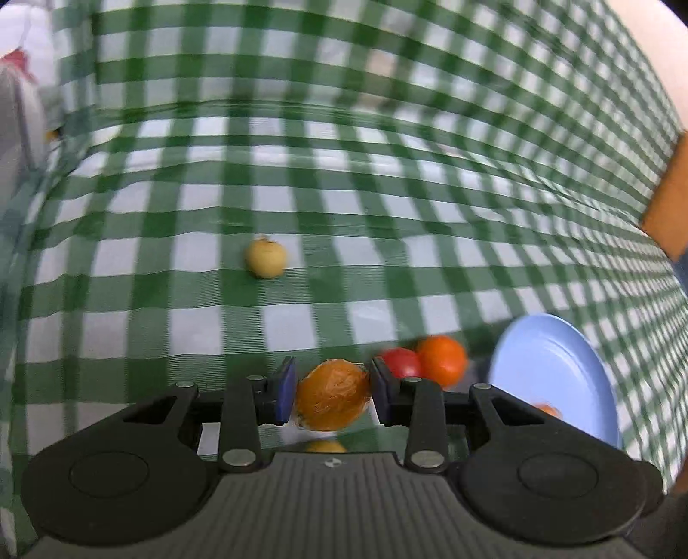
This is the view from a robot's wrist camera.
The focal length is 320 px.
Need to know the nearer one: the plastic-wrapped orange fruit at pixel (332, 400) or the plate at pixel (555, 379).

the plastic-wrapped orange fruit

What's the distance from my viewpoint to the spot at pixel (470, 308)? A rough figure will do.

26cm

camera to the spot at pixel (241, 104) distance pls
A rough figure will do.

31cm

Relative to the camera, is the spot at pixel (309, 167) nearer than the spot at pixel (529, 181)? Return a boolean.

true

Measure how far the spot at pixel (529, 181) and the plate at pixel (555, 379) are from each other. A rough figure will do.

34cm

